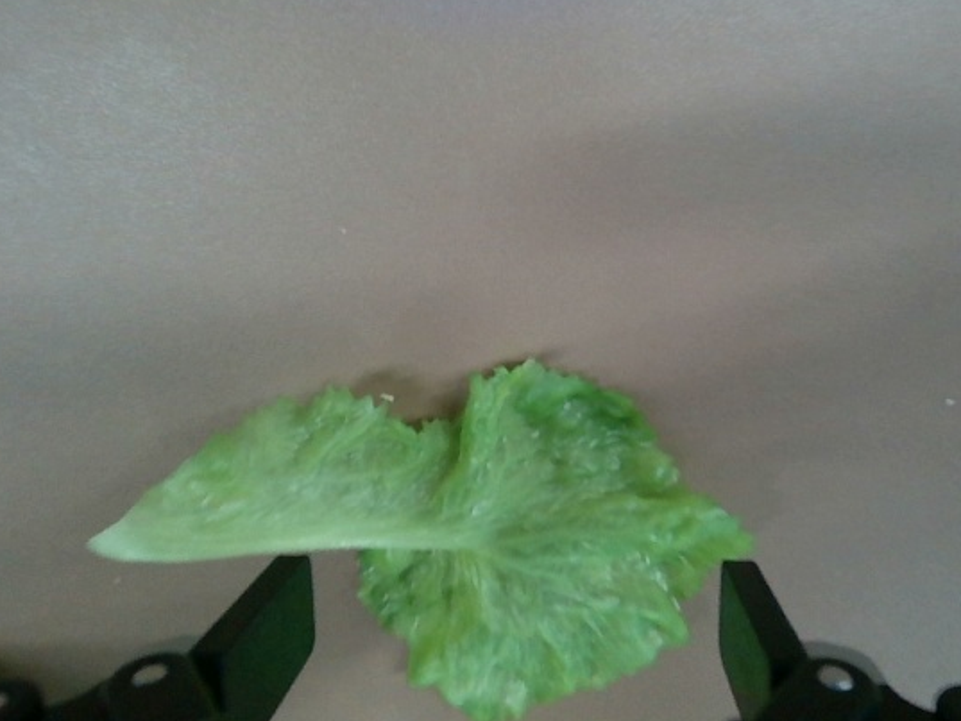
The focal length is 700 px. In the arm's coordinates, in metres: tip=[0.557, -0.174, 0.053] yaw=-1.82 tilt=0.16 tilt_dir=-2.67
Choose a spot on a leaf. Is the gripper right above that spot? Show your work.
Leaf: pixel (491, 535)
Going straight down, the gripper lands at: (516, 505)
Error right in the picture ≈ -0.007 m
Error up in the picture ≈ -0.008 m
Picture right, in the arm's axes = (cos(yaw), sin(yaw)) = (cos(-1.82), sin(-1.82)) = (-0.247, -0.969)
Picture up, in the arm's axes = (-sin(yaw), cos(yaw)) = (0.969, -0.247)
Move = error right · picture right + error up · picture up = -0.007 · (-0.247, -0.969) + (-0.008) · (0.969, -0.247) = (-0.006, 0.009) m
Goal = tip + move = (0.557, -0.174) + (-0.006, 0.009) = (0.551, -0.165) m
Distance to move = √((-0.006)² + 0.009²) = 0.011 m
Lined up (within 0.02 m)? 0.011 < 0.02, so yes
